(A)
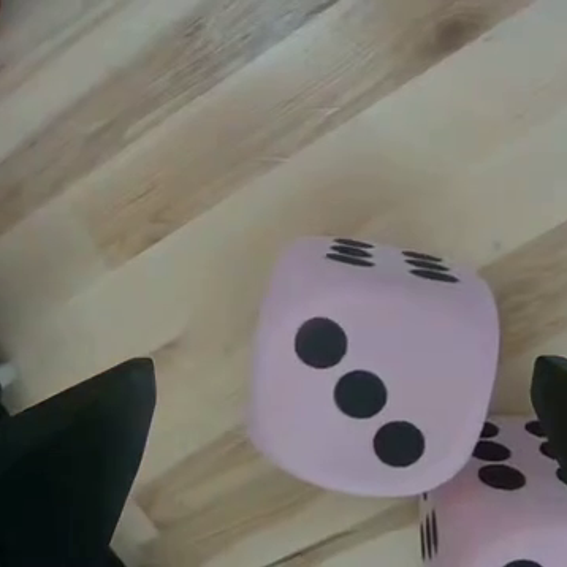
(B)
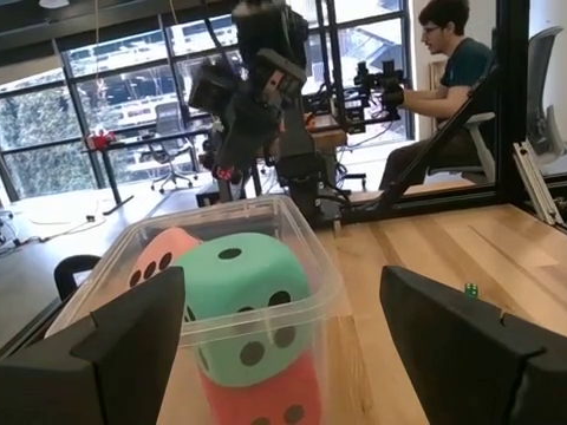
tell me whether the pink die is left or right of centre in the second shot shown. left
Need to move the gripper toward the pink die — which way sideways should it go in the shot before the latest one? right
